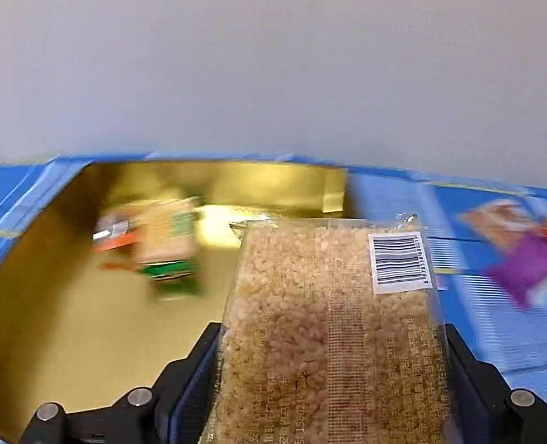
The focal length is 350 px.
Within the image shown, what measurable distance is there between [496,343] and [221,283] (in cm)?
21.8

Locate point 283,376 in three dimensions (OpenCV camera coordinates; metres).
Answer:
(0.002, 0.043, 0.089)

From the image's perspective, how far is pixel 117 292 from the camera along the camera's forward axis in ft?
0.835

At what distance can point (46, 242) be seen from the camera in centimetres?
26.5

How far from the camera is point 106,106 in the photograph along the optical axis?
43.3cm

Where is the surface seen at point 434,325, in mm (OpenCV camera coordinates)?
(48, 32, 92)

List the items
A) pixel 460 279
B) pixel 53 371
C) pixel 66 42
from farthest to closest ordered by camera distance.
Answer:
1. pixel 66 42
2. pixel 460 279
3. pixel 53 371

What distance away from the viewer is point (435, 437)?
0.069m

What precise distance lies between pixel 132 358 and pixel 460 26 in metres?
0.485

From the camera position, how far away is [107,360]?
0.204 m

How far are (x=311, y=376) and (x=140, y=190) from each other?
0.995 ft

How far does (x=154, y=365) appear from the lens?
0.204m

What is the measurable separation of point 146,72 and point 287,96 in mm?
193

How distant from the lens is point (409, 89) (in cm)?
39.3

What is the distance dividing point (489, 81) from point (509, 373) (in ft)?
1.227

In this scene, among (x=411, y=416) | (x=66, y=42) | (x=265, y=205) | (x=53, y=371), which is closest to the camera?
(x=411, y=416)

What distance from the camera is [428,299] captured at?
3.88 inches

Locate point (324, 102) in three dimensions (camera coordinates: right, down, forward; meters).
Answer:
(0.061, -0.153, 0.417)

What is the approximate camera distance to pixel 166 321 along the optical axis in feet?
0.770

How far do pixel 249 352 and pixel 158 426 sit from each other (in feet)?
0.120

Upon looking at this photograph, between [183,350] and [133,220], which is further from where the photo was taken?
[133,220]

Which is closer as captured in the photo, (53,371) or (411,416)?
(411,416)

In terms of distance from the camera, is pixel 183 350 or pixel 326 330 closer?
pixel 326 330
